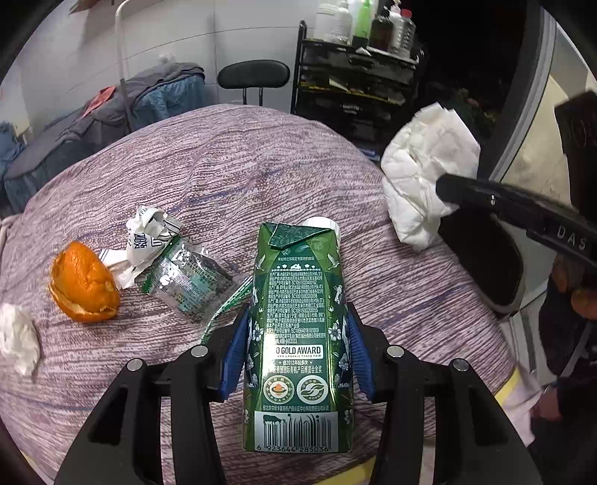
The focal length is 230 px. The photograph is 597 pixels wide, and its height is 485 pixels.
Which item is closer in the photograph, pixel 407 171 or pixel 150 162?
pixel 407 171

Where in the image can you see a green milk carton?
(299, 336)

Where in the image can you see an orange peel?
(84, 287)

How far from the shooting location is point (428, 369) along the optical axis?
0.068 metres

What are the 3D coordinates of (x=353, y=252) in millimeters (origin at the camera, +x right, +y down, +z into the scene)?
(38, 1, 160)

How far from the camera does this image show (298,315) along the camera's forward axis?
0.098 meters

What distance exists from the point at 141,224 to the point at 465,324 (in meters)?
0.242

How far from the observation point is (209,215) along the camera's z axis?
186 mm

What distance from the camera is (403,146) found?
0.131 meters

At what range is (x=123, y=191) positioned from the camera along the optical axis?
0.181 meters

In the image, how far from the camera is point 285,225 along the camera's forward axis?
0.423ft

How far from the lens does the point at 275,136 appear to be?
0.224m

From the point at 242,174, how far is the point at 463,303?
0.694 feet

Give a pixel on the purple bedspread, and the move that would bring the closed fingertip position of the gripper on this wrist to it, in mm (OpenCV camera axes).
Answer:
[231,168], offset (-64, -112, 70)

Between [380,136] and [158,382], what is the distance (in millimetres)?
793

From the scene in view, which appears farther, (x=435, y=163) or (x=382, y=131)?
(x=382, y=131)

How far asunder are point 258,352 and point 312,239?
2.52 inches

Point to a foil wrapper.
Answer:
[187, 284]

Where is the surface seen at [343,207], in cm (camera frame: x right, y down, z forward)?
(3.5, -3.4, 17.8)

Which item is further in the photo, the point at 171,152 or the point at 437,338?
the point at 171,152

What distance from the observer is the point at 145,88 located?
470mm
